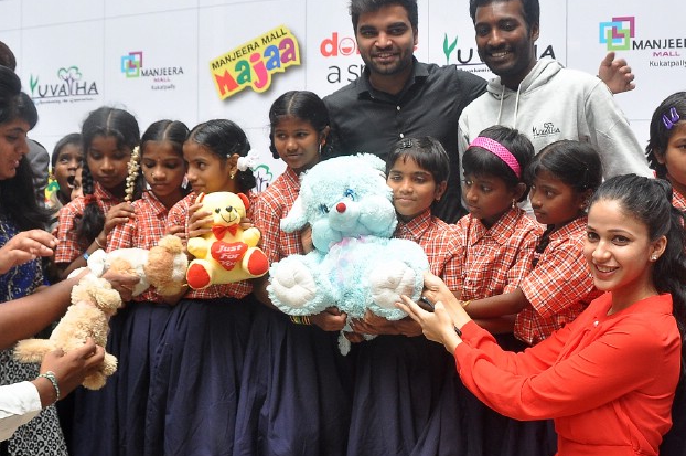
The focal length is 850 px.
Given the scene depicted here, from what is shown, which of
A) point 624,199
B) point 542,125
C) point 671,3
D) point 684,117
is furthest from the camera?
point 671,3

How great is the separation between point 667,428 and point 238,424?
4.55 ft

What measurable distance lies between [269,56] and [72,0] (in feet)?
5.28

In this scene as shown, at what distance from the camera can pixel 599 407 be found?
1.96 m

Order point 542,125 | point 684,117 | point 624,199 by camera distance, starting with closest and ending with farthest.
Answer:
point 624,199, point 684,117, point 542,125

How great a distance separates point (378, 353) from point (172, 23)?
3.17m

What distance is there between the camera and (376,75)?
316 cm

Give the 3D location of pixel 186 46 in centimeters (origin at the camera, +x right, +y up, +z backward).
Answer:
(-92, 107, -513)

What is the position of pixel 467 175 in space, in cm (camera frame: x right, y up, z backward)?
(37, 16, -250)

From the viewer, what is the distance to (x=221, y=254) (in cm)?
258

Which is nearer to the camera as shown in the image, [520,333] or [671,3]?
[520,333]

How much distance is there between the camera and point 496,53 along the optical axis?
3.00 meters

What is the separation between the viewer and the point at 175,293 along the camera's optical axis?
2764 millimetres

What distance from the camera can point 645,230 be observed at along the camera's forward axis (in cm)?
192

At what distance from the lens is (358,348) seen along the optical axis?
9.10 ft

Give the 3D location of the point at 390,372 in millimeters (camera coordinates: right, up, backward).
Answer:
(153, -459, -2672)

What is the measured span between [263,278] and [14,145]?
2.70 feet

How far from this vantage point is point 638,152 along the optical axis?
2.87 meters

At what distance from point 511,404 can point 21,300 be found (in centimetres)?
127

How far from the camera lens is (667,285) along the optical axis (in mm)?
2009

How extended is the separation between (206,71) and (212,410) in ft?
8.94

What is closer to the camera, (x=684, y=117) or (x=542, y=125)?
(x=684, y=117)
